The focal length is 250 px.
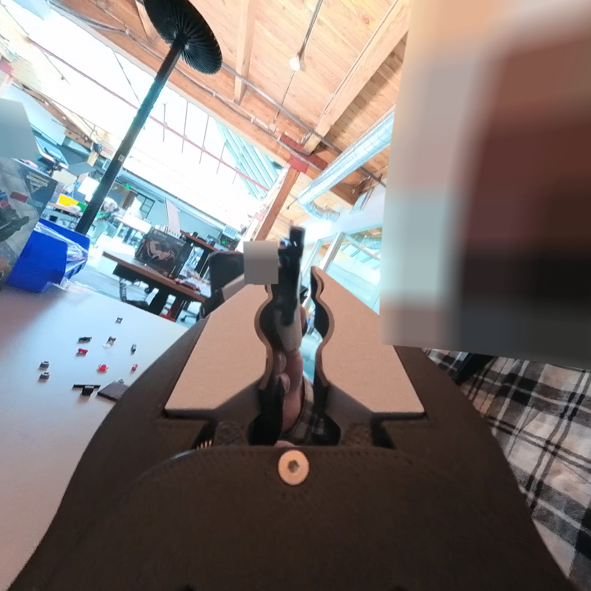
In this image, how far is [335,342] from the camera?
84 mm

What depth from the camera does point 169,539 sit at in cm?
4.1

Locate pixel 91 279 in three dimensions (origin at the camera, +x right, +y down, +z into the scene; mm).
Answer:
(-2314, -187, 2814)

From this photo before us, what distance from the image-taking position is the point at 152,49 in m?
3.45

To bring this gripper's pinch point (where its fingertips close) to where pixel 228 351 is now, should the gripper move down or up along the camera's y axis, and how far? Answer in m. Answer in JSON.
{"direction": "down", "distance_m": 0.034}

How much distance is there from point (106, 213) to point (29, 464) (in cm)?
514.3

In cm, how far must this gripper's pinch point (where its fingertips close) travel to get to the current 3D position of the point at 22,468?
23.4

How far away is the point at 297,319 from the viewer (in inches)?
6.64

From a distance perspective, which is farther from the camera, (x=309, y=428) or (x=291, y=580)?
(x=309, y=428)

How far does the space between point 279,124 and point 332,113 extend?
1290 mm

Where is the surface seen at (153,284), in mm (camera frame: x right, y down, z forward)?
(-894, -71, 1564)

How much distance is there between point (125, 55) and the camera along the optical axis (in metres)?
3.44

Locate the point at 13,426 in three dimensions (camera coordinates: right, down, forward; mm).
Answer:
(-223, 104, 197)

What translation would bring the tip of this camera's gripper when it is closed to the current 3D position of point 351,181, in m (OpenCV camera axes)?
(0.995, -2.022, 4.290)

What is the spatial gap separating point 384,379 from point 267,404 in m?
0.04

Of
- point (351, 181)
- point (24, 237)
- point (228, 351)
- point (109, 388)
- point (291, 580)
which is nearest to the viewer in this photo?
point (291, 580)

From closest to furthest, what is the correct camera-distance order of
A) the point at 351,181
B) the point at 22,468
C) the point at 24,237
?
the point at 22,468 → the point at 24,237 → the point at 351,181

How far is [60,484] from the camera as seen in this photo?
174 mm

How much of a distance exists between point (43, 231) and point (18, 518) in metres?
0.58

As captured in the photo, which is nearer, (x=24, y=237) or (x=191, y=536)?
(x=191, y=536)

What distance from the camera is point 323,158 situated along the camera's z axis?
14.156 ft

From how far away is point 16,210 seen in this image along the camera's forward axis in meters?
0.34

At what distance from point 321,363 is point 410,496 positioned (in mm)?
37

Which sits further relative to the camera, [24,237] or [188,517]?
[24,237]

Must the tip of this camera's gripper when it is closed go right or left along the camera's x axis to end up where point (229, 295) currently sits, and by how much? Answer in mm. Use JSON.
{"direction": "left", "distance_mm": 50}

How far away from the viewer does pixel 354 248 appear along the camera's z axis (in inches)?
172.65

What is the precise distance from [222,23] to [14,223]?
13.363ft
